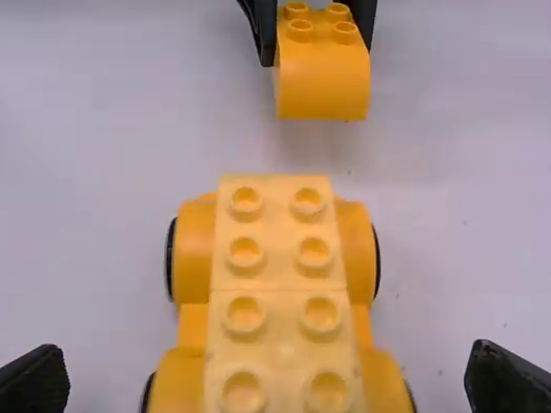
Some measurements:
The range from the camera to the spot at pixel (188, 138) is 7.4 in.
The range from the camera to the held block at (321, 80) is 5.7 in.
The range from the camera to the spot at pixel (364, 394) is 3.1 in.
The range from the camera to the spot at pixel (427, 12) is 11.1 in.
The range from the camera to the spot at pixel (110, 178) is 6.7 in.
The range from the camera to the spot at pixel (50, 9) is 10.4 in.
